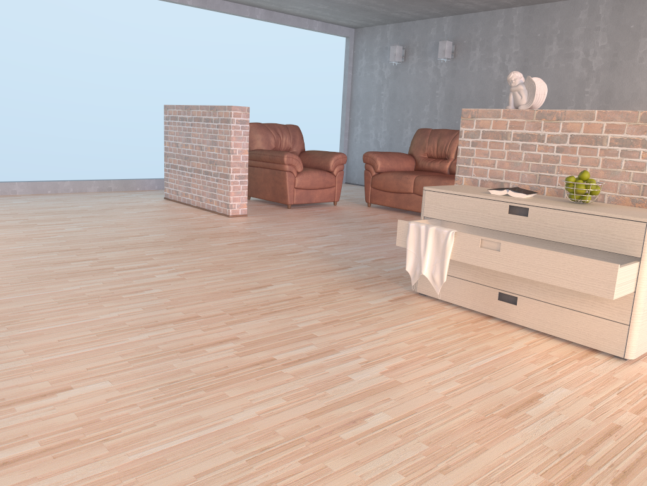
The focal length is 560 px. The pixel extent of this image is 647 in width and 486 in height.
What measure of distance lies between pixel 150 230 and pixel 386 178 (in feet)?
9.40

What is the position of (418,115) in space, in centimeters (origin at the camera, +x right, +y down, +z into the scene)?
(139, -186, 817)

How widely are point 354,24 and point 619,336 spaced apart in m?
7.29

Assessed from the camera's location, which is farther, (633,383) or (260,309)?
(260,309)

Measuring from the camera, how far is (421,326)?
2664mm

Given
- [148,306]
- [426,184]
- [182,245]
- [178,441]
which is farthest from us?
[426,184]

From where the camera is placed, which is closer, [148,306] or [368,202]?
[148,306]

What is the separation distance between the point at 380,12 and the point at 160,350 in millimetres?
6600

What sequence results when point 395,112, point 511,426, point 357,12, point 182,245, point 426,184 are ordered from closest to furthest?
point 511,426 → point 182,245 → point 426,184 → point 357,12 → point 395,112

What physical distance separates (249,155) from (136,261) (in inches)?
123

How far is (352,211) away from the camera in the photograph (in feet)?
20.7

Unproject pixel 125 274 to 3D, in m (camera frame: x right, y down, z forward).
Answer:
(-1.16, 0.18, 3.29)

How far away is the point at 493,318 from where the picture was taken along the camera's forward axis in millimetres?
2840

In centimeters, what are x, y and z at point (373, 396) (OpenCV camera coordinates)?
(17, 53, 194)

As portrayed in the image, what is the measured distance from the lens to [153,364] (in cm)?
210

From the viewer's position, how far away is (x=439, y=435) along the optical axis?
1.71 metres

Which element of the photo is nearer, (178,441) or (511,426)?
(178,441)

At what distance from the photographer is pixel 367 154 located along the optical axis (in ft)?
21.7

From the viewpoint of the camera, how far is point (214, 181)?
560cm

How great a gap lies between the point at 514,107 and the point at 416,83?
5.19 m

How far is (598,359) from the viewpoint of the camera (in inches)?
93.8

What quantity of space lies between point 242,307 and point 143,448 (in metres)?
1.28

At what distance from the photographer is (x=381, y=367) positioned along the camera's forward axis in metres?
2.18
